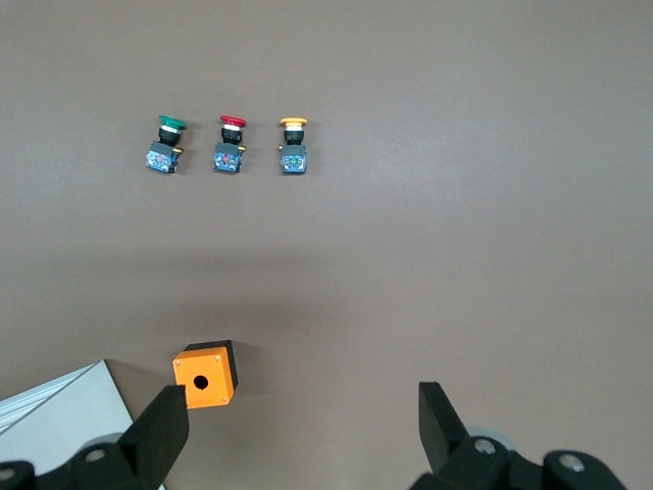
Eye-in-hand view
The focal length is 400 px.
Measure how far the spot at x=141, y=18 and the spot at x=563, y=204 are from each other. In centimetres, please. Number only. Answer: 69.1
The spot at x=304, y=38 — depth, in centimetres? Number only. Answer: 57.6
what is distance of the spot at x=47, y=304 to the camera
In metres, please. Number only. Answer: 0.628
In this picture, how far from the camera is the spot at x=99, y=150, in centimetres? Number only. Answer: 59.8
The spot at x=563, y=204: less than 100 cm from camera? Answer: yes
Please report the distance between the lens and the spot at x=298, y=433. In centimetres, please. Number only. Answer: 65.3
